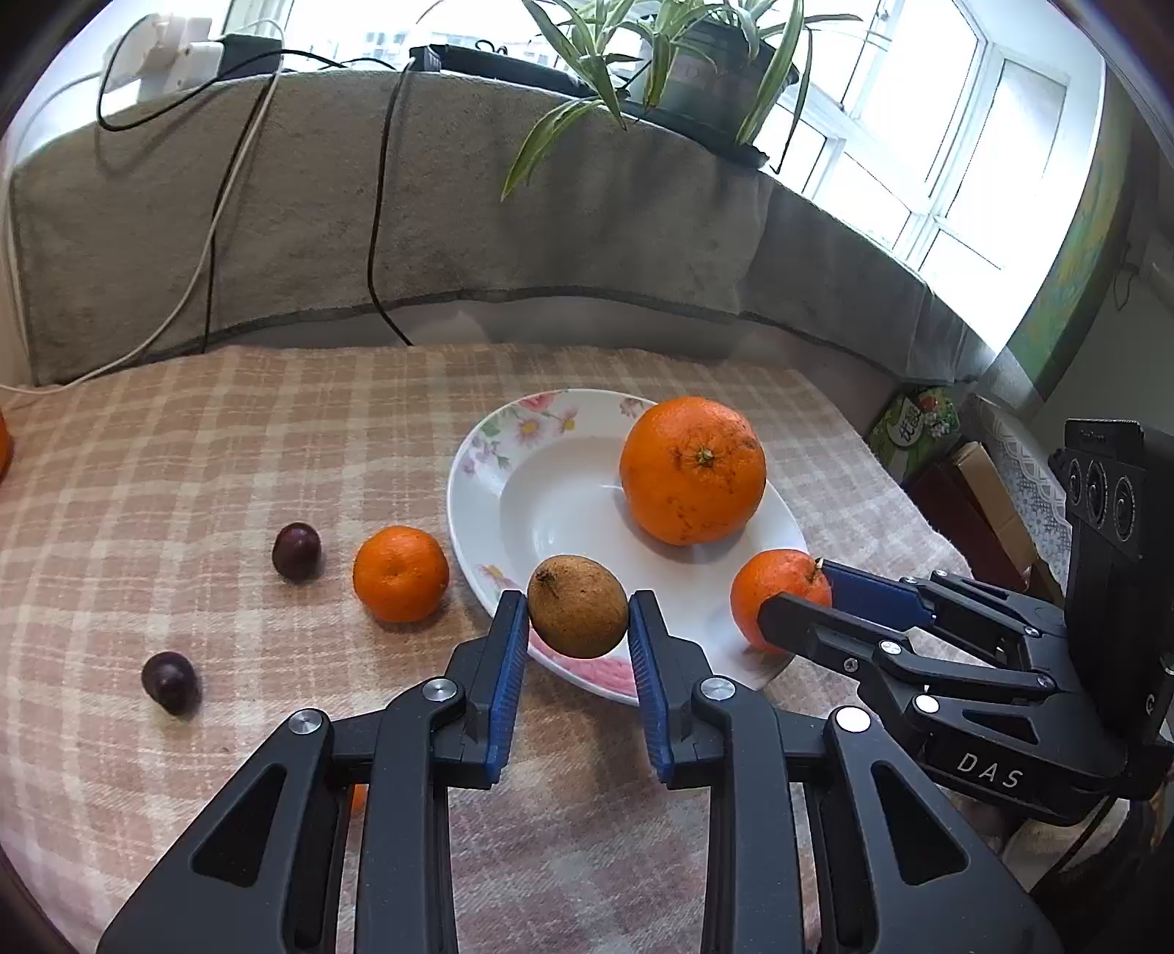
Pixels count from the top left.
Input: When passing the small orange fruit near (x=768, y=574) over to the brown fruit near (x=577, y=601), does the object travel leftward in the photo?
Output: yes
Input: If a robot told to pick up whichever of the small orange fruit near (x=768, y=574) or the brown fruit near (x=577, y=601) is on the left grabbed the wrong one, which did it grab?
Output: the small orange fruit
